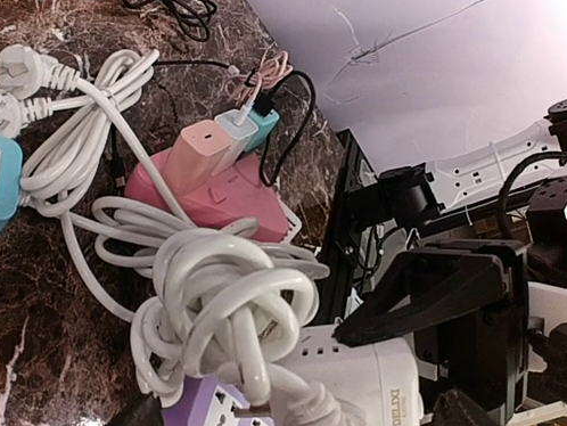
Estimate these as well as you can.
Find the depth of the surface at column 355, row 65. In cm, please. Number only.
68.3
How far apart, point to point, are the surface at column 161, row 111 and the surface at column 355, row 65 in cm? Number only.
45.7
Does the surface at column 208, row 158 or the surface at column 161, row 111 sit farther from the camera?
surface at column 161, row 111
